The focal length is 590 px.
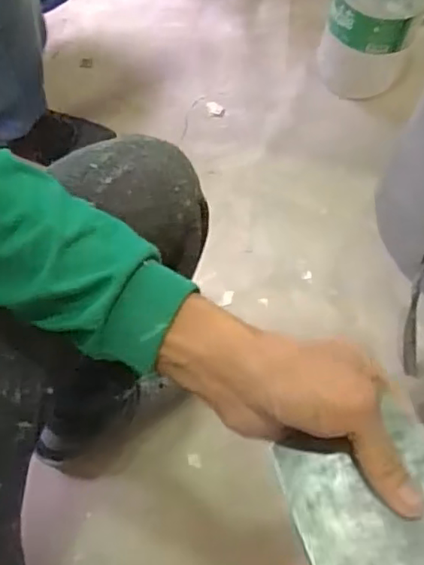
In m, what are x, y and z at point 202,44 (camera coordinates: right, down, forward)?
(-0.017, -0.462, 1.092)

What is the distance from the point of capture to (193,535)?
0.763 meters

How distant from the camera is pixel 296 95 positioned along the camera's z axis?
1051mm

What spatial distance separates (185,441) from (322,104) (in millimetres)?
633

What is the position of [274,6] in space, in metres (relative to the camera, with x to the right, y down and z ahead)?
(0.130, -0.570, 1.162)

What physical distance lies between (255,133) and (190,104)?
0.126 metres

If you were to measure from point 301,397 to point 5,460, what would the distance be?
0.850 feet

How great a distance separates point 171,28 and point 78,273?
3.004 feet

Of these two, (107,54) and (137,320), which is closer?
(137,320)

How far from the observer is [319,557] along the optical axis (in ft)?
1.066

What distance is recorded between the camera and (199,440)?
0.792 metres

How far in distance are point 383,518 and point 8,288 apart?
0.796 ft

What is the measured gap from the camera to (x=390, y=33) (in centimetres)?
91.3

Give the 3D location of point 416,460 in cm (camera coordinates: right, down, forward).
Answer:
(10.9, 9.4, 34.5)

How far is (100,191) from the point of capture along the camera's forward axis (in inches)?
15.70

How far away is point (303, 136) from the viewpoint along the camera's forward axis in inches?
41.19

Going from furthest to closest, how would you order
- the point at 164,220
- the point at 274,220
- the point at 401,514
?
the point at 274,220
the point at 164,220
the point at 401,514

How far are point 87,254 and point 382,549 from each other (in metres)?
0.220

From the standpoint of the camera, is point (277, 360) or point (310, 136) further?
point (310, 136)

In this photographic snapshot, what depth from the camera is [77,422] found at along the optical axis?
0.664 metres

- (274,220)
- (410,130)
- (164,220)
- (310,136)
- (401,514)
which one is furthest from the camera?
(310,136)

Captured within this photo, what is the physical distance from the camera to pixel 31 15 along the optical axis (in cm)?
58.7

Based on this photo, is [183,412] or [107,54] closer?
[183,412]
